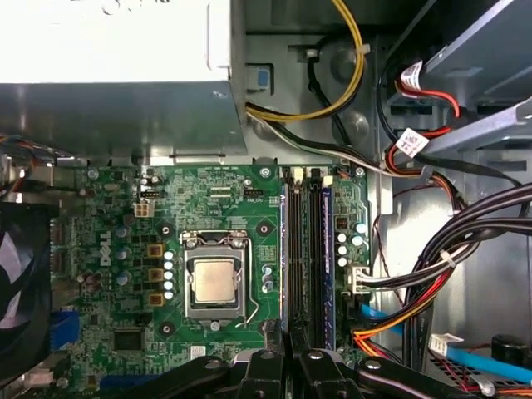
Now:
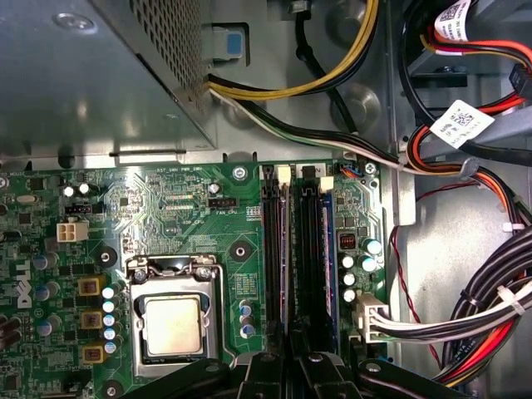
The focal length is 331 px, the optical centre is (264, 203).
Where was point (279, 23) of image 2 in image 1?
[296, 64]
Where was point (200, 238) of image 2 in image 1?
[235, 219]
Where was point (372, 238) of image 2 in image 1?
[360, 222]
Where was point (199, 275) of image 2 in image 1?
[233, 245]
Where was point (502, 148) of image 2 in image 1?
[439, 158]
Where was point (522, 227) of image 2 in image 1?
[459, 212]
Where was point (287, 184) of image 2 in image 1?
[300, 180]
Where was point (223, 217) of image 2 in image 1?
[252, 204]
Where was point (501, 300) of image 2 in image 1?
[442, 259]
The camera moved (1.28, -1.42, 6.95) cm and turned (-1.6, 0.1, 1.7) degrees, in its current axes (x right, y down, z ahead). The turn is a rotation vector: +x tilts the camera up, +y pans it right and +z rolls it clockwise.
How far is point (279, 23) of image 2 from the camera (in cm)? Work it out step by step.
Same point in image 1: (296, 64)
Lens distortion: small
With the camera's turn undone = (296, 64) rotated by (1.6, -0.1, -1.7) degrees = (291, 52)
Parallax in y = 52 - 23 = 29 px
Pixels from centre = 52 - 203 = -151 px
Depth = (focal length × move down - pixels from centre × move ahead) / parallax = (331 × (-1.42) - (-151) × 6.95) / 29 = (-470.02 - (-1049.45)) / 29 = 579.43 / 29 = 20.0 cm
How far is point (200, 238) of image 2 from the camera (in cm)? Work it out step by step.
Same point in image 1: (235, 219)
Lens distortion: small
With the camera's turn undone = (235, 219) rotated by (1.6, -0.1, -1.7) degrees = (235, 211)
Parallax in x = 235 - 200 = 35 px
Pixels from centre = 235 - 264 = -29 px
Depth = (focal length × move right - pixels from centre × move ahead) / parallax = (331 × 1.28 - (-29) × 6.95) / 35 = (423.68 - (-201.55)) / 35 = 625.23 / 35 = 17.9 cm
